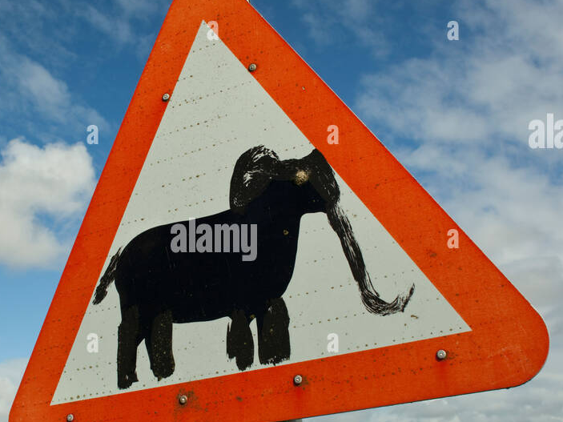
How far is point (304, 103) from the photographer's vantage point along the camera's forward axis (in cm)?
177

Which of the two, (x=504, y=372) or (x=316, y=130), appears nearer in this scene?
(x=504, y=372)

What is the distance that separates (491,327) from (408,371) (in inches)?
8.5

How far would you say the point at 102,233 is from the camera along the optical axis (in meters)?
1.81

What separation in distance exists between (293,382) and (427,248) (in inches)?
18.6

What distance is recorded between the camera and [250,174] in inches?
67.0

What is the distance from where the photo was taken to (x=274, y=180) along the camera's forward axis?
1.68 m

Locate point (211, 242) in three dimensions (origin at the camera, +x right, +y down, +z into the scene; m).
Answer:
(-0.20, 0.09, 1.65)

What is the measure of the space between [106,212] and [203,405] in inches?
27.2

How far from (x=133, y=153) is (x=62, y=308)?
533 mm

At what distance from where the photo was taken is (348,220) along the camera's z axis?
5.27 feet

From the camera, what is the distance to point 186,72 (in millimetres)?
1927

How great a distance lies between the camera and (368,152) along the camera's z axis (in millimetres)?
1657

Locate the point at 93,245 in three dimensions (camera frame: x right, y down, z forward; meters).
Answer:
(-0.58, 0.10, 1.80)

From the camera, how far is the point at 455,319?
148 cm

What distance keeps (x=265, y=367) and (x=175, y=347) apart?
0.82 ft

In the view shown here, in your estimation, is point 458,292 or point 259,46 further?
point 259,46

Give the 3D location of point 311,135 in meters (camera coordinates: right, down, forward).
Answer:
(0.08, -0.21, 1.73)

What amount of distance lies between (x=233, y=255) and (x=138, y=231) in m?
0.33

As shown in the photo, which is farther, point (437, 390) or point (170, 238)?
point (170, 238)

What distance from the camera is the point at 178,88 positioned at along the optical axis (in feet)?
6.26
